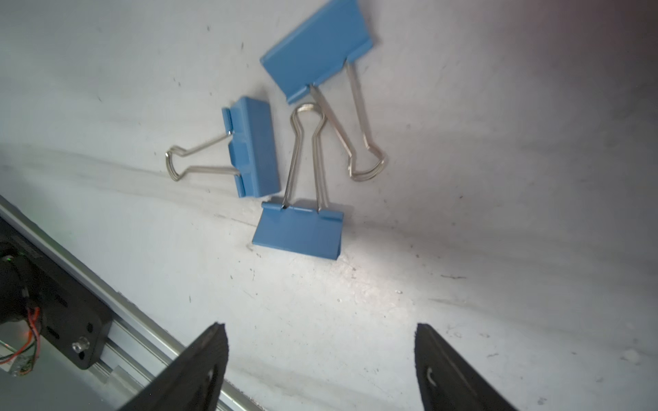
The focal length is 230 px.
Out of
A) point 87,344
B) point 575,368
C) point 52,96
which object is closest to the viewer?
point 575,368

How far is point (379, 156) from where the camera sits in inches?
5.03

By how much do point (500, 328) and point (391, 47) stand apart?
6.11 inches

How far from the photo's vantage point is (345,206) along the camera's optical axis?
13.8cm

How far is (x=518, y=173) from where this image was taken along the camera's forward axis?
115 mm

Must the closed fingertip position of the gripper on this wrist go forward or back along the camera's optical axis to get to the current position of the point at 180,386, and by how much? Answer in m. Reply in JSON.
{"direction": "back", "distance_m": 0.029}

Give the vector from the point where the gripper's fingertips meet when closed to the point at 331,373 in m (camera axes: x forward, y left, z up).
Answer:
(0.066, -0.007, -0.059)

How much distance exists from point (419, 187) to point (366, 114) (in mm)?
48

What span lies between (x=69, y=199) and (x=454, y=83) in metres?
0.29

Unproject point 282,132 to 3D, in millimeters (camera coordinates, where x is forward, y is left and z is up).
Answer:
(139, 24, 42)

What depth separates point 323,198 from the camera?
0.14 meters

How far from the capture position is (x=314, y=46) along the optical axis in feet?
0.37

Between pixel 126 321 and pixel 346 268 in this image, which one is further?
pixel 126 321

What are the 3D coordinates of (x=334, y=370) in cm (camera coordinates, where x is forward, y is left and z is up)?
(16.0, -0.9, -10.6)

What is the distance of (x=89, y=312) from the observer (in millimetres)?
196

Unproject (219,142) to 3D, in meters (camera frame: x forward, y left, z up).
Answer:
(0.150, 0.066, 0.038)

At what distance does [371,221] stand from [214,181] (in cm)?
10.7

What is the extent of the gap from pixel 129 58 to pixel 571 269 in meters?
0.29

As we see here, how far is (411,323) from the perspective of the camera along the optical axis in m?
0.14

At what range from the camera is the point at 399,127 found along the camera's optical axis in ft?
0.41

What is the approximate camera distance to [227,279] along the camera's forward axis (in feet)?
0.55

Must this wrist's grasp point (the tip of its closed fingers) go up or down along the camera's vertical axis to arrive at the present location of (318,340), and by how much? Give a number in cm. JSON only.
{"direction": "down", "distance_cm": 3.6}

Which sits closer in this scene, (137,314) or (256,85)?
(256,85)

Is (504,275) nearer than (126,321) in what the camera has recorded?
Yes

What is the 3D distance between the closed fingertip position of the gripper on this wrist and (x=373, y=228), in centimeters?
6.4

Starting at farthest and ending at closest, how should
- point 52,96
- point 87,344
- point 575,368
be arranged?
point 87,344, point 52,96, point 575,368

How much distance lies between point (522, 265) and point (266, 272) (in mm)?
150
